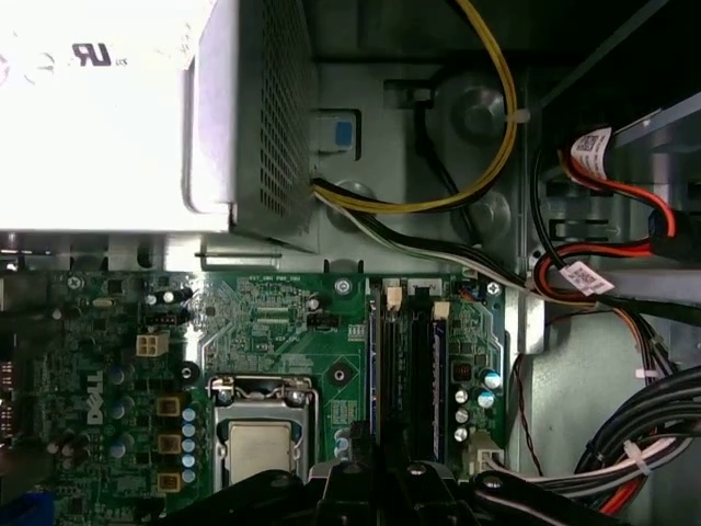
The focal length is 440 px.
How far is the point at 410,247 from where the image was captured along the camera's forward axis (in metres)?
0.210

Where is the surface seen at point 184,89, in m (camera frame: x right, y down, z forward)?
(-0.027, -0.029, 0.070)

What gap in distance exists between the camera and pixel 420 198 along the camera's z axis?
0.723 feet

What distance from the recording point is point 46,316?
8.14 inches

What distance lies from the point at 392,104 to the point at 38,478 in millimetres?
256

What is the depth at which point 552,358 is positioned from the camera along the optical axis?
22.4 centimetres

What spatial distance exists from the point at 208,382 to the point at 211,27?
6.84 inches

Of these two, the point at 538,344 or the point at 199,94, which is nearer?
the point at 199,94

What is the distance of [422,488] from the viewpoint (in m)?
0.096

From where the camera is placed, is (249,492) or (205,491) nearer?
(249,492)

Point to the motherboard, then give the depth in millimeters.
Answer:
(274, 318), 212 millimeters

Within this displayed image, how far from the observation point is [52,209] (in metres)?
0.071

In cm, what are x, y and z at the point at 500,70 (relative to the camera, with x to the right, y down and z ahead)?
(5.4, -7.1, 15.4)

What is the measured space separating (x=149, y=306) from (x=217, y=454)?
79 mm

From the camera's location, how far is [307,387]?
0.685 feet

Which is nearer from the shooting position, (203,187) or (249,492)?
(203,187)

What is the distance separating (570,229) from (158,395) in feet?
0.717

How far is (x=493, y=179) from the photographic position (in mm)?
175
